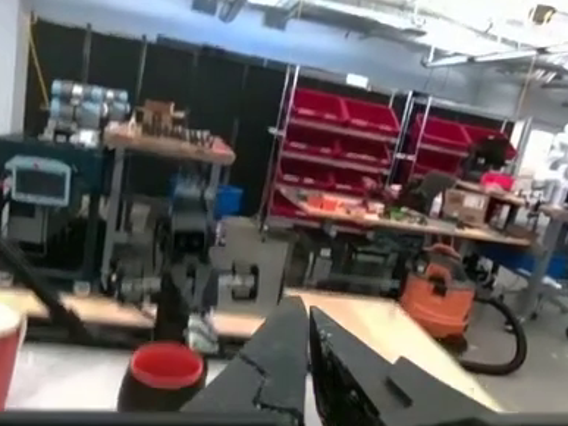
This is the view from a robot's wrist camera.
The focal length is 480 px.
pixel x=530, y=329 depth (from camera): 376cm.
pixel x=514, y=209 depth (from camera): 389cm.
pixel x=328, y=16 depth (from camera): 511cm.
